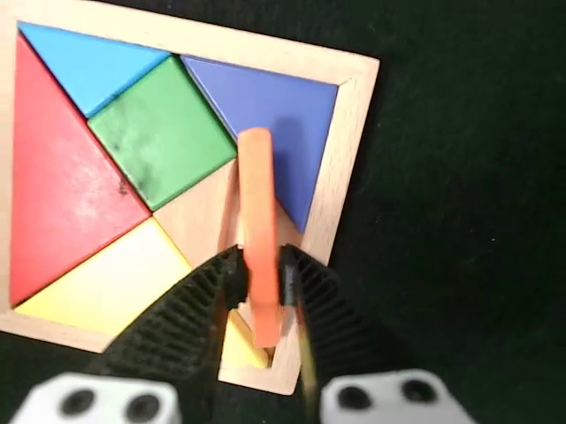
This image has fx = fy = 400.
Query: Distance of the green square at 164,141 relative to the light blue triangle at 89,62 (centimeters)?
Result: ~3.4 centimeters
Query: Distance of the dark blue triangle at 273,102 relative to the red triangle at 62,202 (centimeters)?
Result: ~8.3 centimeters
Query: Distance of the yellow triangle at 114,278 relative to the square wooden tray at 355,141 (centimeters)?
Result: ~10.0 centimeters
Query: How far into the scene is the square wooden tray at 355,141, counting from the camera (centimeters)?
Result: ~12.9 centimeters
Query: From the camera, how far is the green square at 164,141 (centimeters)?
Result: ~13.3 centimeters
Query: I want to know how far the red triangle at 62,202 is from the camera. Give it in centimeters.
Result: ~14.3 centimeters
